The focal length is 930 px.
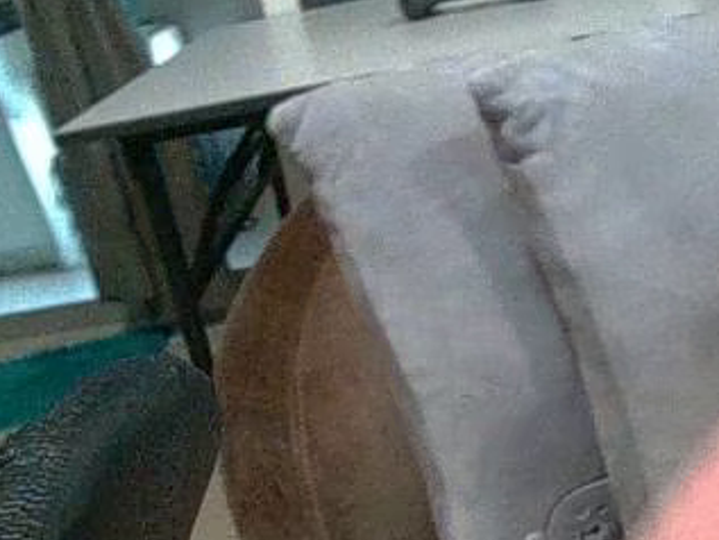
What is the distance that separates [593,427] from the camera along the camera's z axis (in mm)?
612

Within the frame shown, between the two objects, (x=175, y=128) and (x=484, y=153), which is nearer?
(x=484, y=153)

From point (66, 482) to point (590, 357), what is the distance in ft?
1.69

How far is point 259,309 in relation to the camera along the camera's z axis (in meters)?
0.72

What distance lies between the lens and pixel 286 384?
684 mm

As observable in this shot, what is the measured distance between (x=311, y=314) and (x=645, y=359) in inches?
10.37

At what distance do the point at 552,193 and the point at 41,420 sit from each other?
475 mm

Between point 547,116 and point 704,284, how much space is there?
0.431 feet

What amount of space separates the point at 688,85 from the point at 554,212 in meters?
0.11

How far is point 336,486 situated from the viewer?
67.3 centimetres

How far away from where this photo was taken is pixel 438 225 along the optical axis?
0.60 meters

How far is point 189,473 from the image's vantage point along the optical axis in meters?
0.09

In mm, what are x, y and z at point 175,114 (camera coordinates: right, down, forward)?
(-190, -160, 995)

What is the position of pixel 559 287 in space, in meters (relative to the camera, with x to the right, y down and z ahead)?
(0.121, 0.011, 0.555)

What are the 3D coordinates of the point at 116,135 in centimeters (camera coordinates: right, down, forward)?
(-25.5, -14.1, 101.2)

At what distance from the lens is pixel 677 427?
52.8cm

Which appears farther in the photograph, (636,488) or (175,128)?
(175,128)

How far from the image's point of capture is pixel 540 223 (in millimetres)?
543

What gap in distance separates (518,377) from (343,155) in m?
0.18

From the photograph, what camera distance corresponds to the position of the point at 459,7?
1233 millimetres
